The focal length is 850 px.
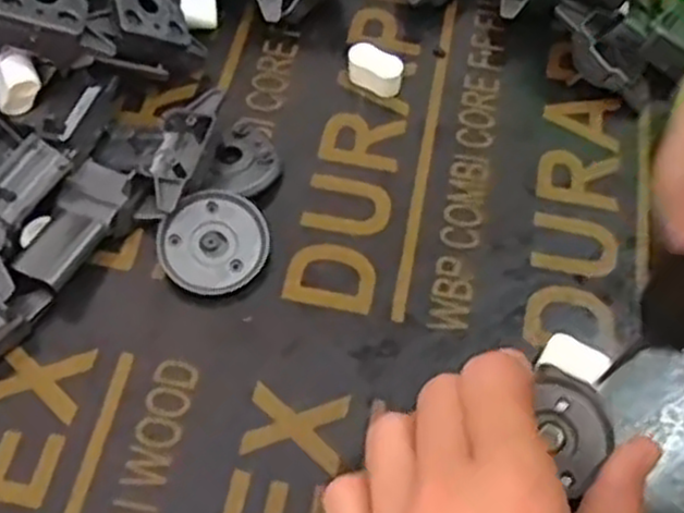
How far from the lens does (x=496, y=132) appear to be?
1.251 ft

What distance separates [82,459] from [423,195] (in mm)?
171

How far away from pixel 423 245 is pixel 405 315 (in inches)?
1.33

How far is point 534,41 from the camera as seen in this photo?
0.403 metres

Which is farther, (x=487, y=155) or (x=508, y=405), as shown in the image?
(x=487, y=155)

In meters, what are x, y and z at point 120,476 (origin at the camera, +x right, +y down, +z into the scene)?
(-0.079, 0.078, 0.309)

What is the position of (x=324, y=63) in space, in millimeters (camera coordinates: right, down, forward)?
(-9, -92, 402)

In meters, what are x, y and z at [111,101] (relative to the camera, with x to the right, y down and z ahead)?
(-0.102, -0.069, 0.379)

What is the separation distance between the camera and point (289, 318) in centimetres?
33.8

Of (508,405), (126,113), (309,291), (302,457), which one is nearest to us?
(508,405)

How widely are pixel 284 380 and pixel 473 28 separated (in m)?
0.201

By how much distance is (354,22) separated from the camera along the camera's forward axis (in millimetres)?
414

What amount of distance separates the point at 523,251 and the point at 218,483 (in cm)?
15.3

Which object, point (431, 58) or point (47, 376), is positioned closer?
point (47, 376)

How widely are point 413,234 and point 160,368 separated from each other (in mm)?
116

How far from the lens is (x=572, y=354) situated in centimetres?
31.7

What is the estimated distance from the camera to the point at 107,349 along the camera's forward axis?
0.332 meters

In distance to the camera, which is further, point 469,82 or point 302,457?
point 469,82

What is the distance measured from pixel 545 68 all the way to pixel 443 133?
66 millimetres

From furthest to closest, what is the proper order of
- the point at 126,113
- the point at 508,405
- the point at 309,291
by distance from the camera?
the point at 126,113, the point at 309,291, the point at 508,405

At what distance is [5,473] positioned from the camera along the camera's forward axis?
309 mm

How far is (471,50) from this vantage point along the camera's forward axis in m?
0.406

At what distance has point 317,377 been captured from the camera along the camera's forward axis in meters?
0.326
